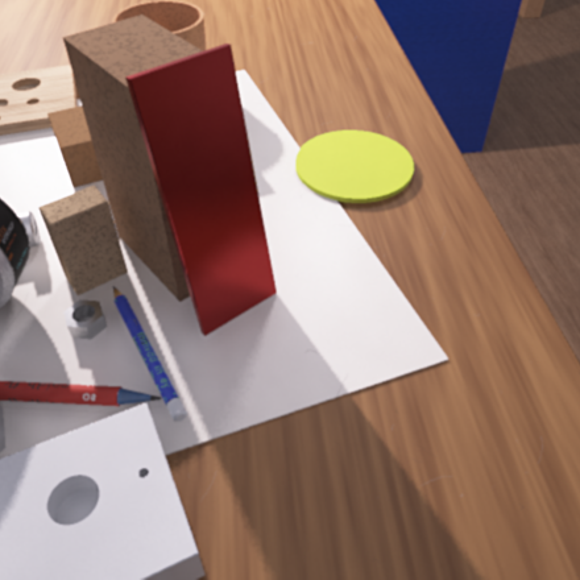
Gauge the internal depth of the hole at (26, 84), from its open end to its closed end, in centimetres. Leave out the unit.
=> 0.6
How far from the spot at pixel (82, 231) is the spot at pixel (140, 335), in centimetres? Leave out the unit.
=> 6.5
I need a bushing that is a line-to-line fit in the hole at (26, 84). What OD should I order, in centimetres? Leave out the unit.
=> 2.5
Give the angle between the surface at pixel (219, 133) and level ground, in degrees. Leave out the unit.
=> 78
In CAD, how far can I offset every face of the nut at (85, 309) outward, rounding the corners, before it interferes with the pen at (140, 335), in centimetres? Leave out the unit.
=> 0.8
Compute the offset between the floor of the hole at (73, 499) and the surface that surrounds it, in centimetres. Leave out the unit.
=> 1.3
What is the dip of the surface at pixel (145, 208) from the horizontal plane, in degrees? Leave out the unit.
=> 90
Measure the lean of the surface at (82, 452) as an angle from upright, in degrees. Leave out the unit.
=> 90
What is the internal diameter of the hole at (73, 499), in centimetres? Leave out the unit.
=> 2.0
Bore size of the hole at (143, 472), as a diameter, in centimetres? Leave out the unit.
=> 0.4
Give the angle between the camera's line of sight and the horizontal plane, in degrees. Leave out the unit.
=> 47
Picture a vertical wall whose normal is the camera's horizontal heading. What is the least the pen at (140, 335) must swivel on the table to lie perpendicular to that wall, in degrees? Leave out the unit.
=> 30
